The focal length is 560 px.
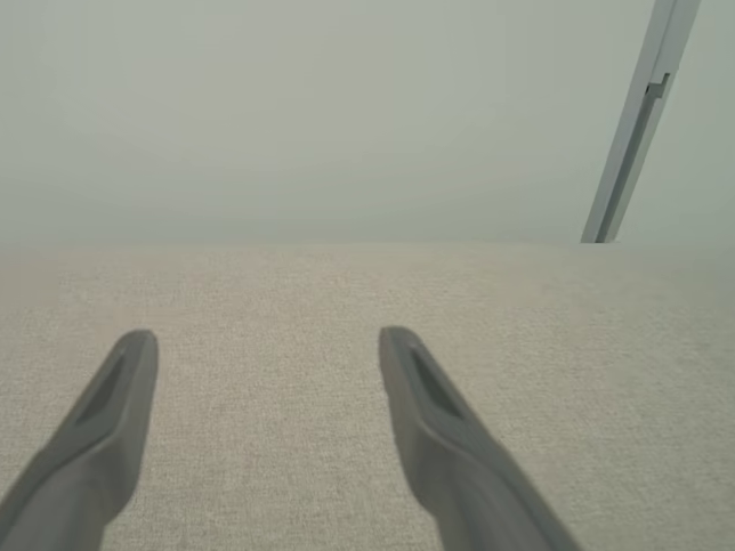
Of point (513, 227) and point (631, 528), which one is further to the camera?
point (513, 227)

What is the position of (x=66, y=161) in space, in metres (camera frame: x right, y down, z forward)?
(-0.426, -0.165, 0.749)

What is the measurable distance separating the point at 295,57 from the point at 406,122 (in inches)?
7.44

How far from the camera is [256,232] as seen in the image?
86.7 cm

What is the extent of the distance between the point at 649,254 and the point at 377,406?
15.49 inches

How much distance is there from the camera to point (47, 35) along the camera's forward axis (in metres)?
0.68

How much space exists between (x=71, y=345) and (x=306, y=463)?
0.18 metres

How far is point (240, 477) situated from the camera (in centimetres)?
26.9

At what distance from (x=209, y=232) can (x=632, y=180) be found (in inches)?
27.09

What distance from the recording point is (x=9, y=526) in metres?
0.06

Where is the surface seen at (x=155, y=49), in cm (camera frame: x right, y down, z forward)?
(-27.8, -30.0, 71.7)

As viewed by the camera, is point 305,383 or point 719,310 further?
point 719,310

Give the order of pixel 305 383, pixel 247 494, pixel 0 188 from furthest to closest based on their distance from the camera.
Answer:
1. pixel 0 188
2. pixel 305 383
3. pixel 247 494

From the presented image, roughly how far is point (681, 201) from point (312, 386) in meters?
0.91

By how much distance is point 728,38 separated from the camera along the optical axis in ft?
3.00

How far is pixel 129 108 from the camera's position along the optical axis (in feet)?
2.43

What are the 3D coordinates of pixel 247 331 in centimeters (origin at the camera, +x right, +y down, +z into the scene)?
(-8.3, 3.9, 38.2)

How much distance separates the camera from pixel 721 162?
1.01 meters

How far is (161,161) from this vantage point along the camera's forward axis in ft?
2.56

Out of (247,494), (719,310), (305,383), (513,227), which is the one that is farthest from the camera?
(513,227)

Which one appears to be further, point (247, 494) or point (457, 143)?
point (457, 143)

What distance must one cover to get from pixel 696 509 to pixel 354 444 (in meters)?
0.17

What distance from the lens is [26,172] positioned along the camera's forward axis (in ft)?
2.43
